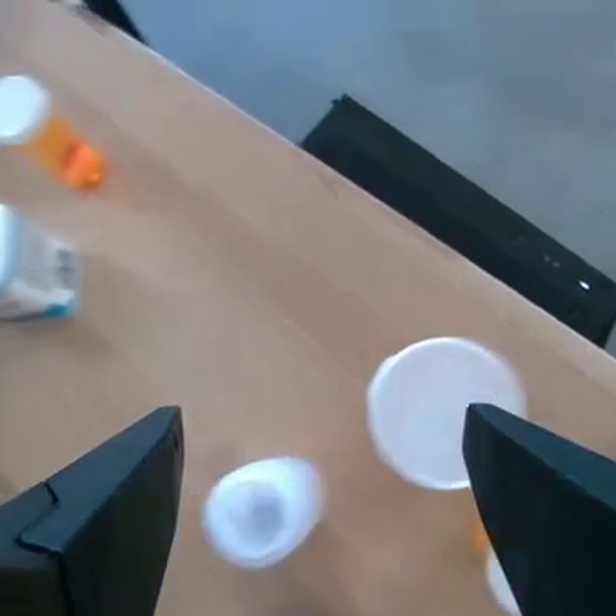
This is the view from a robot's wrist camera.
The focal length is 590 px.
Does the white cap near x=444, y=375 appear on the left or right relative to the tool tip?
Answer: Right, that's it.
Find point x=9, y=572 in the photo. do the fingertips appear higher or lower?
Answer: In the photo, the fingertips appear higher than point x=9, y=572.
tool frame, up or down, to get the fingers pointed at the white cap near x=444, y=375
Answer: In gripper coordinates, pointing straight at the white cap near x=444, y=375 requires the gripper to move down.
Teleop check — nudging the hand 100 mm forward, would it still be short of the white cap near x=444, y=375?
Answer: no
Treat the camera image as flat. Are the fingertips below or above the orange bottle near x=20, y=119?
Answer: The fingertips appear below the orange bottle near x=20, y=119 in the camera image.
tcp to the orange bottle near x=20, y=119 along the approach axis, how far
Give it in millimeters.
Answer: About 148 mm.
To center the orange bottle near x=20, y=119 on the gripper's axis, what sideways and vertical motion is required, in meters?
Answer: It's 0.112 m to the left and 0.052 m up.
